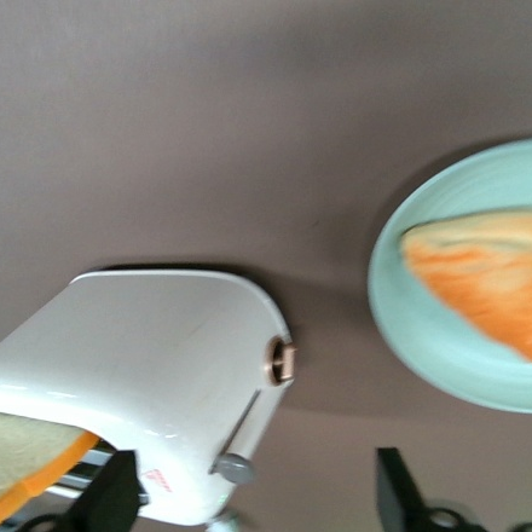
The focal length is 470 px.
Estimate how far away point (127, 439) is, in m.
0.281
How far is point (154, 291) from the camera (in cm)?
37.3
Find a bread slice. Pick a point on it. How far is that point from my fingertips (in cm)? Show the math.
Where the fingertips would meet: at (261, 451), depth ≈ 15.5 cm
Bread slice: at (525, 275), depth ≈ 26.1 cm
Ahead = object depth − fingertip depth = 26.1 − 15.5 = 10.6 cm
Right of the fingertips ≈ 14.2 cm
Down from the fingertips ≈ -6.2 cm
Straight-line distance = √(ahead² + right² + down²) = √(10.6² + 14.2² + (-6.2)²) = 18.8 cm
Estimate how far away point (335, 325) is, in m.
0.389
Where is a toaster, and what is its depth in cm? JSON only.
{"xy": [166, 362], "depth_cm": 30.0}
